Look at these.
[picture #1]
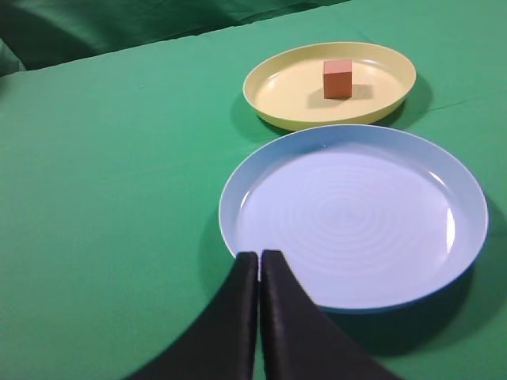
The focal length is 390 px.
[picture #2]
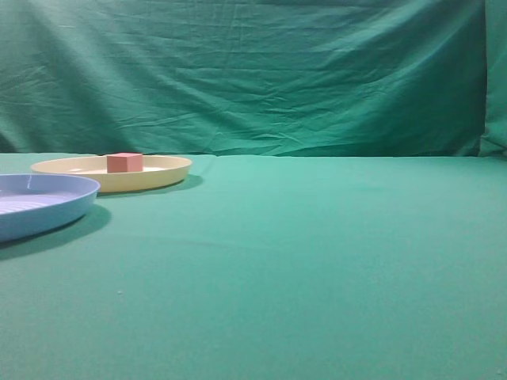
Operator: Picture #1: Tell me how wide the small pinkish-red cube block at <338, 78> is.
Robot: 1.2 inches
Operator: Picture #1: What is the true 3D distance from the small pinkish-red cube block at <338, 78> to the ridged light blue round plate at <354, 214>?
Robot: 7.8 inches
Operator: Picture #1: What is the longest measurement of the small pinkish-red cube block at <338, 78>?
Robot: 1.8 inches
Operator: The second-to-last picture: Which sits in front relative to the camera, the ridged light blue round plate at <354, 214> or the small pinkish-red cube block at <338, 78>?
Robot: the ridged light blue round plate
